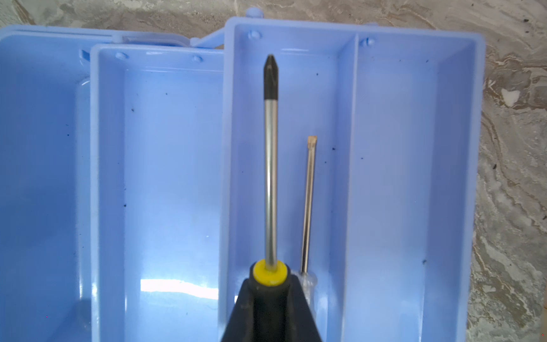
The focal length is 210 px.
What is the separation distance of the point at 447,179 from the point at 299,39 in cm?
10.5

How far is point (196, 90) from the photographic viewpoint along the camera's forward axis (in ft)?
0.48

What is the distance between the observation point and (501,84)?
246mm

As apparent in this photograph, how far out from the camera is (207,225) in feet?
0.49

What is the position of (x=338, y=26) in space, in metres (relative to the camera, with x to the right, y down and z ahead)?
(0.030, -0.063, 0.100)

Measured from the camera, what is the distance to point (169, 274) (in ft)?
0.49

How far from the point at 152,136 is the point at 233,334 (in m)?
0.13

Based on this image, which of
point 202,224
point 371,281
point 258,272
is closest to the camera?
point 258,272

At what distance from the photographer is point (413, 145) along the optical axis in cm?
12.6

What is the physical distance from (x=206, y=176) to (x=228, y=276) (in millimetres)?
67

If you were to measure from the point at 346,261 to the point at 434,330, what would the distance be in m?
0.07

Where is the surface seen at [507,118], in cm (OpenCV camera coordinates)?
(26.0, -5.5, 24.8)

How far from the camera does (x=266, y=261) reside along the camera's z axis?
8.5 cm

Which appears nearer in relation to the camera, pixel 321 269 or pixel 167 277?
pixel 321 269

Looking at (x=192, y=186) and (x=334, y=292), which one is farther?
(x=192, y=186)

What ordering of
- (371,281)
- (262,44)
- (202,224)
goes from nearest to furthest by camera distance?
1. (262,44)
2. (371,281)
3. (202,224)

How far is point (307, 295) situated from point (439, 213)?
0.09 m

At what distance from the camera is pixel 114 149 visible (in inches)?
5.30

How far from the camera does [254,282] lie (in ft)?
0.27

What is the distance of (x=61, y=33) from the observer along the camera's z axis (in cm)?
14.2

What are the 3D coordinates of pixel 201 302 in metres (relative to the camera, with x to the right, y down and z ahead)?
(-0.052, 0.089, 0.151)

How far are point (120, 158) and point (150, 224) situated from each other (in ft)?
0.15

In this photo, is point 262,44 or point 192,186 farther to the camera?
point 192,186
